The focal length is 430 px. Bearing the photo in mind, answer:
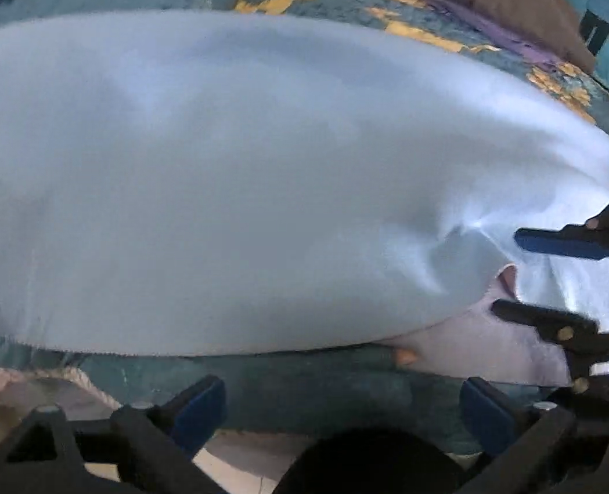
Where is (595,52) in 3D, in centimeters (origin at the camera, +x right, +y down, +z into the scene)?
(51.6, -36.9, 59.3)

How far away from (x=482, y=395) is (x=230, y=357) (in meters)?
0.124

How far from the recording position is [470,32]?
0.493 metres

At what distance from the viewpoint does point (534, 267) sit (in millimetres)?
276

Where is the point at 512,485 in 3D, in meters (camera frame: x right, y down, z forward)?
(0.035, 0.040, 0.058)

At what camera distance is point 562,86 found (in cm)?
50.1

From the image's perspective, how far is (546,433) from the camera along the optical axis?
0.237 ft

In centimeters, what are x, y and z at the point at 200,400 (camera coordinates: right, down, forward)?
(-3.0, 4.2, 11.3)

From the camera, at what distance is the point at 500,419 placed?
95mm

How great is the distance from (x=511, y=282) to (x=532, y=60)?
0.390 metres

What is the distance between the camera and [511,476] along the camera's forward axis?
2.39 inches

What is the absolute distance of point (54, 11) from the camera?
0.277 metres

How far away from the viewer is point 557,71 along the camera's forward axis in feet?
1.576

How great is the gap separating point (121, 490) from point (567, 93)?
65.4 centimetres

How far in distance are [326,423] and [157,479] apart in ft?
0.476

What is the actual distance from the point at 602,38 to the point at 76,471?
34.77 inches

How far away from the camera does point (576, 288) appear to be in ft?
0.917

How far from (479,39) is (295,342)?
491 mm
